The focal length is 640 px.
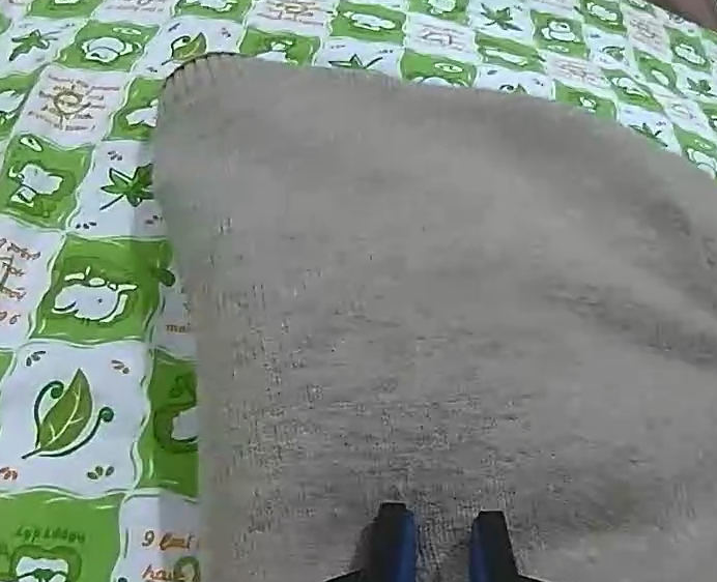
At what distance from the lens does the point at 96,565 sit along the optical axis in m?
0.14

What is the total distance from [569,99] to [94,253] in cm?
25.4

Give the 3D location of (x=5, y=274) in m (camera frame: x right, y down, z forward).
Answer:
(-0.118, -0.008, 0.190)

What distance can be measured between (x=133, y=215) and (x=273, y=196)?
7.2cm

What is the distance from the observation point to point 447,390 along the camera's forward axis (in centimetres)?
14.3

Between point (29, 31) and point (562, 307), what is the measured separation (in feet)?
0.94

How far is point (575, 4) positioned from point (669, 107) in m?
0.11

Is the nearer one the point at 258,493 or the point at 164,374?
the point at 258,493

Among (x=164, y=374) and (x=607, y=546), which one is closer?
(x=607, y=546)

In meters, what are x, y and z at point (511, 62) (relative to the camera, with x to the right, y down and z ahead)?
(0.083, -0.131, 0.339)

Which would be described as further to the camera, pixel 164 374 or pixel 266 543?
pixel 164 374

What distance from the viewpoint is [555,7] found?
1.315ft

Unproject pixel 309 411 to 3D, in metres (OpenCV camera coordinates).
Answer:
(-0.011, 0.026, 0.139)

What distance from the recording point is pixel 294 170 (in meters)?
0.18

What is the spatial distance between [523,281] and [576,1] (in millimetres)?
340

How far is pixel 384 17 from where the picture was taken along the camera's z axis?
0.34 metres

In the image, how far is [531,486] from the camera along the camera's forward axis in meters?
0.14

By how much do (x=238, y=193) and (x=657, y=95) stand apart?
314mm

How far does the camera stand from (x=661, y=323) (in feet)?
0.57

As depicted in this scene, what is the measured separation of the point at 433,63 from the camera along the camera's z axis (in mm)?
320

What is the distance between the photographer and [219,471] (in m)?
0.14
